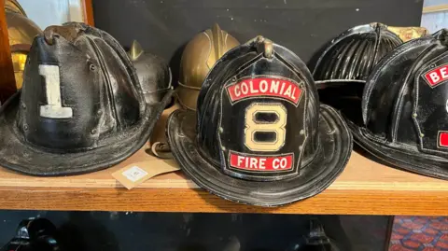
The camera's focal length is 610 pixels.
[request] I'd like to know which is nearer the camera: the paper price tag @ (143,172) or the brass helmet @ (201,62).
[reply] the paper price tag
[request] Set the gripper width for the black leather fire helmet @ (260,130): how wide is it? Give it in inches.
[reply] about 11.0 inches
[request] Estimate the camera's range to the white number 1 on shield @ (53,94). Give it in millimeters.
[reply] about 969 millimeters
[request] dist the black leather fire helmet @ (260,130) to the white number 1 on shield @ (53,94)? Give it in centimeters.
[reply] about 33.6 centimeters
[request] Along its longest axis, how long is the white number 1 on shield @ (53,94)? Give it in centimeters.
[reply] about 8.5 centimeters
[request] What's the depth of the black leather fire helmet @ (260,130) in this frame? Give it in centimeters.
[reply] about 92.1 centimeters
